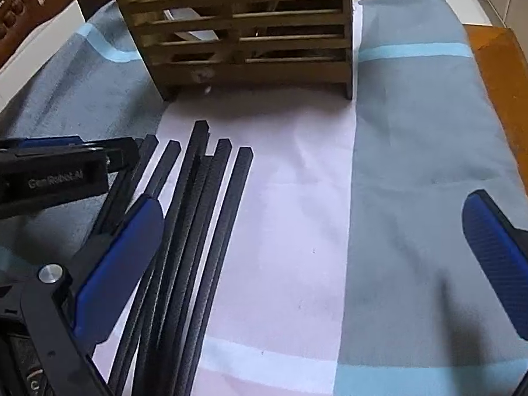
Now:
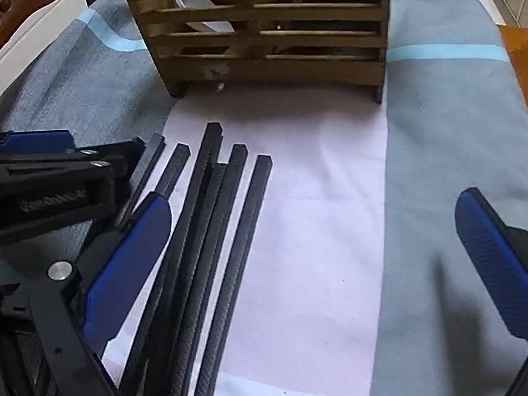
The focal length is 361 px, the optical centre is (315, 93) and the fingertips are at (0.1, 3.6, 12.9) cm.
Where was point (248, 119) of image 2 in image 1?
[232, 118]
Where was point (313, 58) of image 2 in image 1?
[288, 60]
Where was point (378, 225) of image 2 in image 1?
[345, 203]
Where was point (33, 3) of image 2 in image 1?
[36, 19]
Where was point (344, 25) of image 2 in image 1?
[313, 30]
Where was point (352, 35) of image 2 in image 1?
[320, 38]
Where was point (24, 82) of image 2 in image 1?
[29, 92]
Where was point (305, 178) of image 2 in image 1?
[282, 165]
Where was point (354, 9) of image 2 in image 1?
[320, 14]
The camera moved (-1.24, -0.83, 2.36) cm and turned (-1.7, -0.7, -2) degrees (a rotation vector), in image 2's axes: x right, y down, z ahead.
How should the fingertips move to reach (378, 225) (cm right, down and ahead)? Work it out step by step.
Match in image 1: (345, 203)
Lens distortion: too large to triangulate
Depth ≈ 14.9 cm
Right of the camera ≈ 2.8 cm
Down from the camera ≈ 5.8 cm
Offset = (right, down, depth) - fingertips = (2.8, 5.8, 14.9) - (0.1, 3.6, 12.9) = (2.7, 2.2, 2.0) cm
Is that point where the fingertips would close? no
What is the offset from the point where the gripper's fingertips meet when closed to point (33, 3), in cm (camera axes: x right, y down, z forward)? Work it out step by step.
Match in image 1: (36, 19)
Lens distortion: too large to triangulate
Depth ≈ 20.6 cm
Right of the camera ≈ -21.5 cm
Down from the camera ≈ -6.9 cm
Offset = (right, down, depth) - fingertips = (-21.5, -6.9, 20.6) - (0.1, 3.6, 12.9) = (-21.6, -10.5, 7.7) cm
Is that point where the fingertips would close? no
